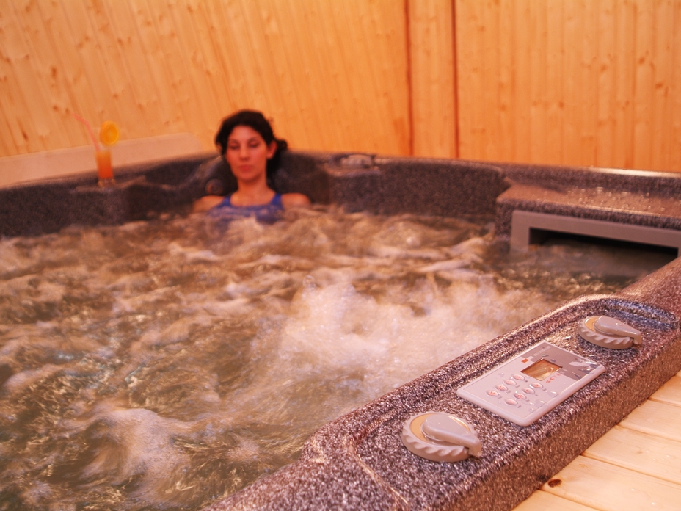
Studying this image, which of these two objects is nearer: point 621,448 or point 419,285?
point 621,448

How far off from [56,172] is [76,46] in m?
0.56

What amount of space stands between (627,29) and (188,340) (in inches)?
110

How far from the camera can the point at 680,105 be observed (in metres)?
3.05

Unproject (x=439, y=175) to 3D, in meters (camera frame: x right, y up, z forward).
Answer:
(0.38, 0.31, 2.35)

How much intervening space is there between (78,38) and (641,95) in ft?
9.04

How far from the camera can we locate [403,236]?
2.19 meters

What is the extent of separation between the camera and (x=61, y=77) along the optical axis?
2691mm

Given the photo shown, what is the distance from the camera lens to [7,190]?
2260 mm

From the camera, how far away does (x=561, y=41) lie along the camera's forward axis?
3334 millimetres

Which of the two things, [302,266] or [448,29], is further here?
[448,29]

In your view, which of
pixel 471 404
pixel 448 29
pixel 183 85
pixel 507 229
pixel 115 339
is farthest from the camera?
pixel 448 29

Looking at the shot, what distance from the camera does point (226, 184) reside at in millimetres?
2826

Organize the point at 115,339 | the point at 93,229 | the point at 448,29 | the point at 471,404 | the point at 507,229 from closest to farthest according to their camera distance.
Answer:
1. the point at 471,404
2. the point at 115,339
3. the point at 507,229
4. the point at 93,229
5. the point at 448,29

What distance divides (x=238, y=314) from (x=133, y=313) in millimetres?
292

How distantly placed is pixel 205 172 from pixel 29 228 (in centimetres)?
78

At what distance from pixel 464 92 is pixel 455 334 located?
9.02 feet

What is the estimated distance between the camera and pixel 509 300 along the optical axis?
1576mm

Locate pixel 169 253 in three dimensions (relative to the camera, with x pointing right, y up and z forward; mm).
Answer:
(-602, 6, 2156)

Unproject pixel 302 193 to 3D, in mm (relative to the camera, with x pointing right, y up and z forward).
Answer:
(-172, 283, 2785)

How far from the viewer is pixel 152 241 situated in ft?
7.51

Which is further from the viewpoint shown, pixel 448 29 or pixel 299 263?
pixel 448 29

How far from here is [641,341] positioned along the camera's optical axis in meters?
0.87
